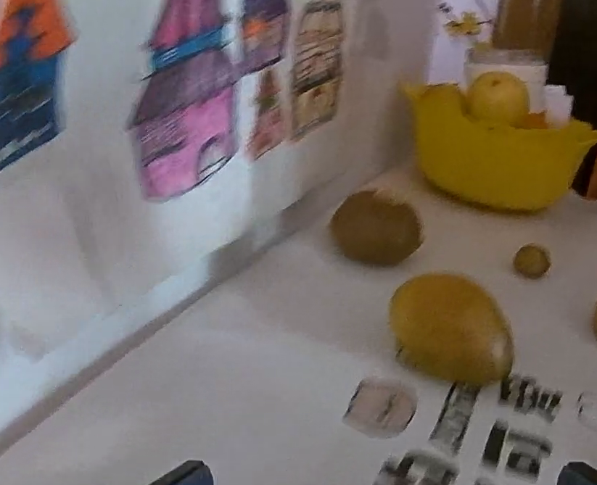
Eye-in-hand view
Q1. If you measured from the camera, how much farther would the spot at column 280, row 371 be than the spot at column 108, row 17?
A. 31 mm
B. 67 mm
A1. B

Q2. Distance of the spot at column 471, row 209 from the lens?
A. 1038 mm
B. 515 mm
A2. B

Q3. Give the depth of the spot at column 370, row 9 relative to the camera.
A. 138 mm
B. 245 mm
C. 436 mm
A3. C

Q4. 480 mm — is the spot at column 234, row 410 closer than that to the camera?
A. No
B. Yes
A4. B

